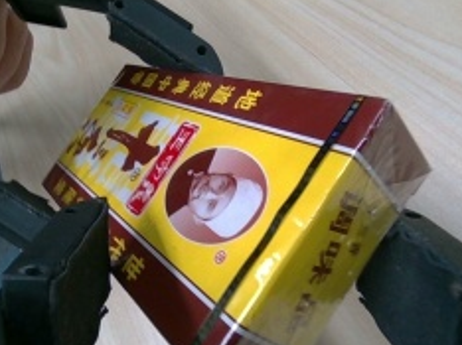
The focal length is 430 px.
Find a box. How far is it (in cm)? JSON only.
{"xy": [255, 176], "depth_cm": 7.1}
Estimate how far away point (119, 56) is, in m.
0.28
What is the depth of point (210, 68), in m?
0.11
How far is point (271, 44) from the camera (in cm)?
23.1
